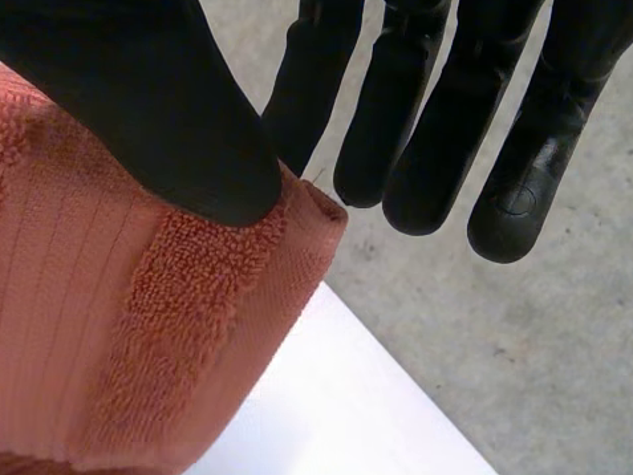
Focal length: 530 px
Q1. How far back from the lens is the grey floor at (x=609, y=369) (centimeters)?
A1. Roughly 57.8 centimeters.

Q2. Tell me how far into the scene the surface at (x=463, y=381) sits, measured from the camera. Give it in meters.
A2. About 0.641 meters from the camera.

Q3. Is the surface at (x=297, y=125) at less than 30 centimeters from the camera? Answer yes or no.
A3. yes

